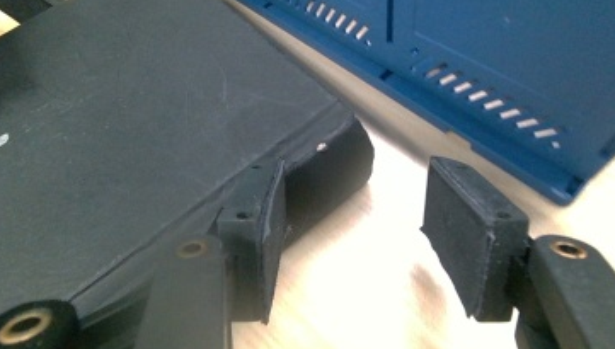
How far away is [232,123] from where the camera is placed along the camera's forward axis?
0.342ft

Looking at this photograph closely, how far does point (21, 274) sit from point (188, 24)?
0.103 meters

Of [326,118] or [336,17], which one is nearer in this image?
[326,118]

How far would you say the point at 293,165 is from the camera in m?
0.095

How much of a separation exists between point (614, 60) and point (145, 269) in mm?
122

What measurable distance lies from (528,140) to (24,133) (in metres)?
0.166

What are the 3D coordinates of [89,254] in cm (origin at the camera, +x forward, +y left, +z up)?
(9.1, 5.2, -1.9)

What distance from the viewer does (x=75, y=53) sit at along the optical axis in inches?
5.73

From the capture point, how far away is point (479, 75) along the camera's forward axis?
12.1 cm

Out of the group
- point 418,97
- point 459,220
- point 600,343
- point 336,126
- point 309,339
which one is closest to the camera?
point 600,343

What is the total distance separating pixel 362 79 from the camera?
0.165 metres

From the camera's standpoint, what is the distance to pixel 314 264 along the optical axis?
132 mm

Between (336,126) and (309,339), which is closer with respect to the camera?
(336,126)

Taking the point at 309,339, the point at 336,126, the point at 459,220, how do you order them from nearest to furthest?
the point at 459,220 → the point at 336,126 → the point at 309,339

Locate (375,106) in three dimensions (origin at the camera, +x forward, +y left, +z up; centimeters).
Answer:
(16.0, -3.0, 3.0)

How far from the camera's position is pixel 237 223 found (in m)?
0.069

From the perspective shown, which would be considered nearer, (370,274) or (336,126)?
(336,126)

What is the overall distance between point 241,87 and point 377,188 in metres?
0.063

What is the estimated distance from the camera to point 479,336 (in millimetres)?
112

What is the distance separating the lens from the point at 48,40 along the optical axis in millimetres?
155

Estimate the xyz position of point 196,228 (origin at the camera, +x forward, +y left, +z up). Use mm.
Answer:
(89, 26, -13)

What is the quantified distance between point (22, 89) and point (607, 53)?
0.603ft

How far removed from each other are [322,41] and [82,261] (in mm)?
134
